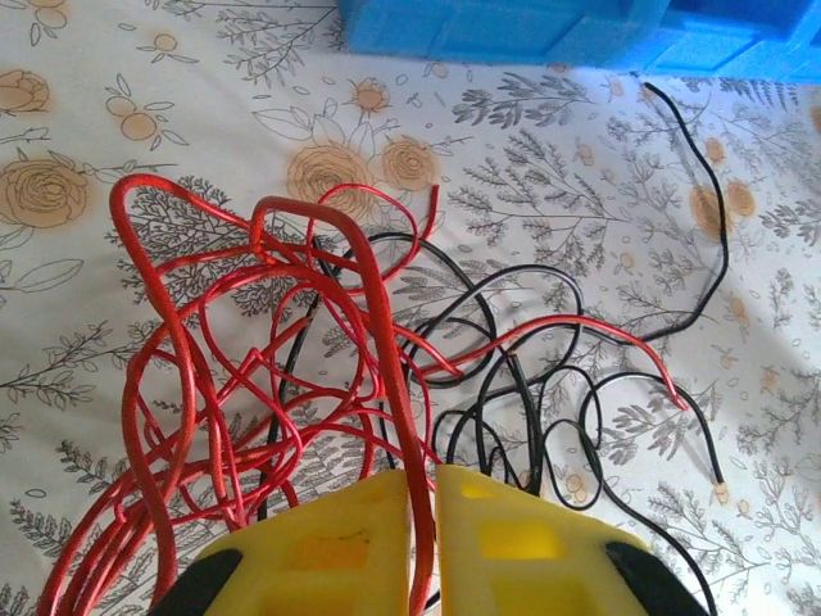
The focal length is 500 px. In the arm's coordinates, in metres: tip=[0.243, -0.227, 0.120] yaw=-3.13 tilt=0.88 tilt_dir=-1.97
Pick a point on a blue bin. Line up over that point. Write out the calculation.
Blue bin: at (680, 37)
Going straight down, the gripper lands at: (424, 491)
Offset right in the picture ≈ 0.177 m
Offset up in the picture ≈ 0.227 m
Picture right, in the arm's axes = (cos(yaw), sin(yaw)) = (cos(-3.13), sin(-3.13)) = (-1.000, -0.012)
Picture up, in the arm's axes = (-sin(yaw), cos(yaw)) = (0.012, -1.000)
Move = offset right × picture right + offset up × picture up = 0.177 × (-1.000, -0.012) + 0.227 × (0.012, -1.000) = (-0.174, -0.229) m
Goal = tip + move = (0.243, -0.227) + (-0.174, -0.229) = (0.069, -0.456) m
Distance to move = √((-0.174)² + (-0.229)²) = 0.288 m
Lined up already (within 0.02 m)? 0.288 ≥ 0.02, so no
